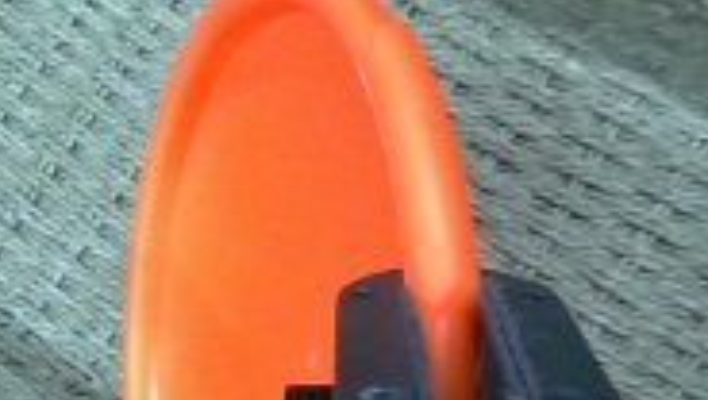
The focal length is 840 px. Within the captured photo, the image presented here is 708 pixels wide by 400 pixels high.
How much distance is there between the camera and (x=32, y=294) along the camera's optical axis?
0.27 m

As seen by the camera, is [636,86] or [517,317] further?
[636,86]

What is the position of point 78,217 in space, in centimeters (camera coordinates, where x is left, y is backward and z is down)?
(8.9, -27.3, 0.6)

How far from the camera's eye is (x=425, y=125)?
0.350 ft

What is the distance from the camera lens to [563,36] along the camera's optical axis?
0.27 meters

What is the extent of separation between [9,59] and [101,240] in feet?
0.26

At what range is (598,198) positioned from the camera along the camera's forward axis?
0.25m

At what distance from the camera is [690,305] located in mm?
234

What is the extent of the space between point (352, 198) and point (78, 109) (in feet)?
0.50

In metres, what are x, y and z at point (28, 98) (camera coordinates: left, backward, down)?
(0.112, -0.293, -0.035)

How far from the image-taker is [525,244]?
24.8 centimetres

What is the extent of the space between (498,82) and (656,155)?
53 millimetres

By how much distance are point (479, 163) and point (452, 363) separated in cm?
17.2

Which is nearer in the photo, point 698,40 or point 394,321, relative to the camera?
point 394,321

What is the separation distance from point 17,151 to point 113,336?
0.08 meters

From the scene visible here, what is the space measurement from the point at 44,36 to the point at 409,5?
12.9 centimetres

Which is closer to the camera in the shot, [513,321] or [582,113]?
[513,321]

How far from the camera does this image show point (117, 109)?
0.28 meters

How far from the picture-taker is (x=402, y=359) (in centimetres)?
8.2

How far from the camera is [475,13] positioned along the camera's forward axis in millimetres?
276

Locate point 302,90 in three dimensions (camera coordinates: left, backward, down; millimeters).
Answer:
(11, -176, -22)
